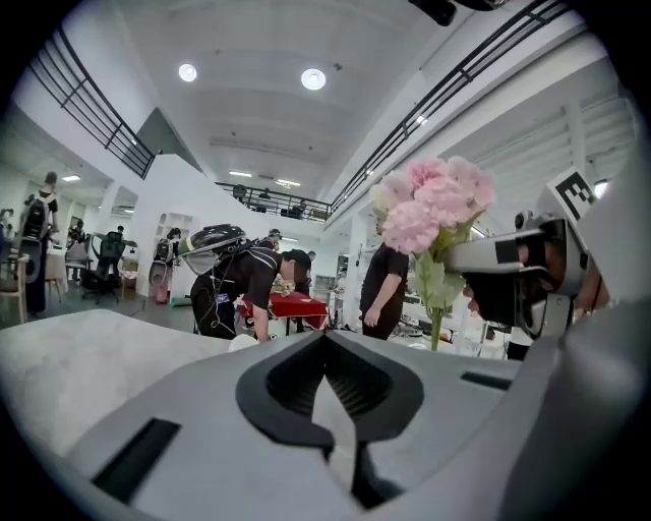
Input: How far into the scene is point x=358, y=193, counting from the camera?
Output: It's roughly 2.788 metres from the lens.
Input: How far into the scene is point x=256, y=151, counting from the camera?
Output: It's roughly 5.305 metres from the lens.
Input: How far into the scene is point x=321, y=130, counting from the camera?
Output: It's roughly 4.351 metres from the lens.
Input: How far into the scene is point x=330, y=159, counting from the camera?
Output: It's roughly 5.712 metres from the lens.
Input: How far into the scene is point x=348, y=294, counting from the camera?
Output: It's roughly 2.915 metres from the lens.
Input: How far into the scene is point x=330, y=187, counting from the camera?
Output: It's roughly 6.393 metres from the lens.
